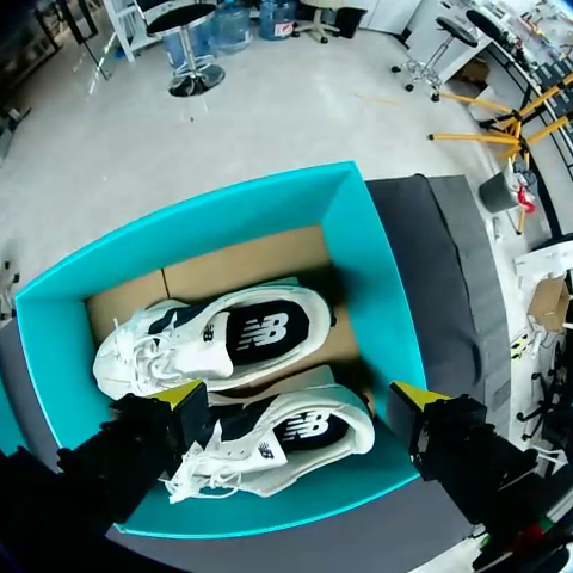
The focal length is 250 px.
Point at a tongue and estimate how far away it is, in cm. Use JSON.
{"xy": [202, 357], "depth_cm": 19.2}
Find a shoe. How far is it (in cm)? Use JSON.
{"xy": [173, 355], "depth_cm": 19.3}
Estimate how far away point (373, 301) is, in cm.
23.1
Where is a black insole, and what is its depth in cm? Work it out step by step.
Pixel: (265, 328)
Opposite edges: (262, 304), (272, 359)
Size in pixels = sqrt((272 - 262)^2 + (359 - 304)^2) = 56 px
Real size ≈ 5.0 cm
Distance = focal length * real size / size in pixels = 250 * 5.0 / 56 = 22.3 cm
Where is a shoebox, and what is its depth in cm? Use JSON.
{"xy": [306, 226], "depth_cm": 30.8}
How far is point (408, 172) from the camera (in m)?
1.216
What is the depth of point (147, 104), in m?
1.048
